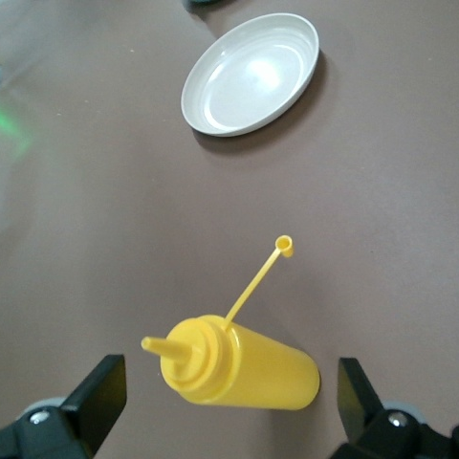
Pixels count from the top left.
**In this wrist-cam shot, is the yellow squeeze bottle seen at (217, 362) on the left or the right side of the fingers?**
Left

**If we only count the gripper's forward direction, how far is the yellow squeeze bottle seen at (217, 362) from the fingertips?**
20 millimeters

